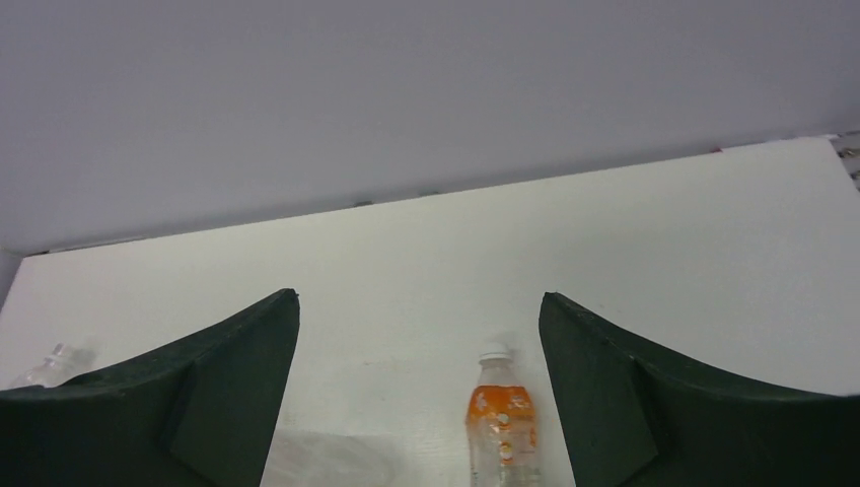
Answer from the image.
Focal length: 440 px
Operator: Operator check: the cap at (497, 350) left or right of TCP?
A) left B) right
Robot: B)
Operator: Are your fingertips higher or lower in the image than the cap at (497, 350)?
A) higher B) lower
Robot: A)
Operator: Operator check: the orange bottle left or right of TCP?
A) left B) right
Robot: B)
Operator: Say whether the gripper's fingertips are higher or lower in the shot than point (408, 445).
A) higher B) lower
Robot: A)
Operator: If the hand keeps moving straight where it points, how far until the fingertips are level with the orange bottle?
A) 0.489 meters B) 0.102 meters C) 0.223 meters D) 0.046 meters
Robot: D)
